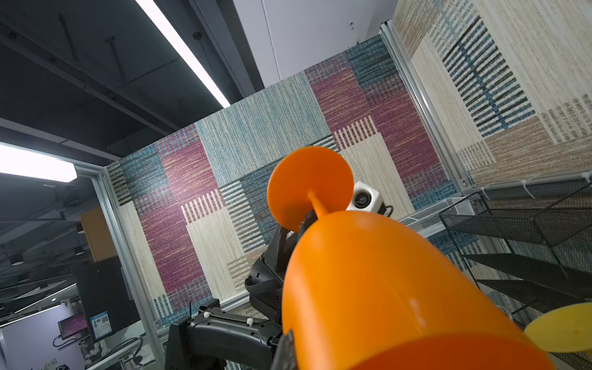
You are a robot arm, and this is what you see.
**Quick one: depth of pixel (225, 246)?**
82.9 cm

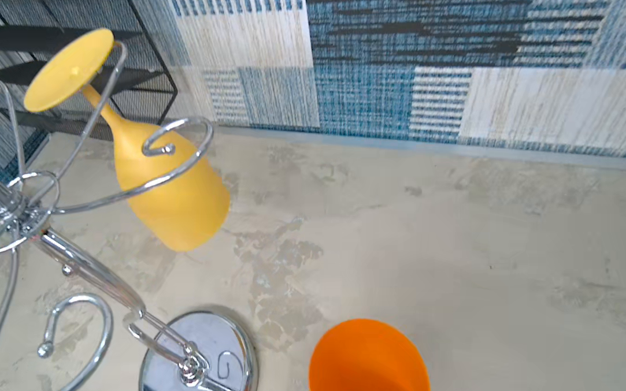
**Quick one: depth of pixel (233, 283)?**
52.1 cm

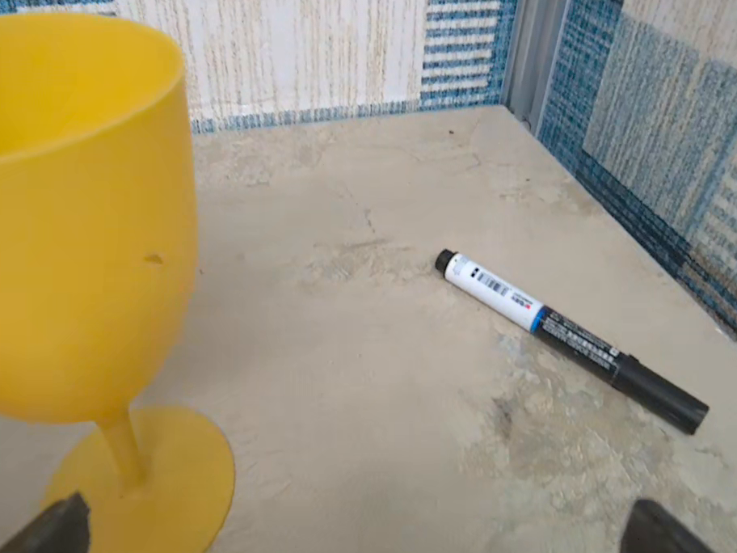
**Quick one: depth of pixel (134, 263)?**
12.3 cm

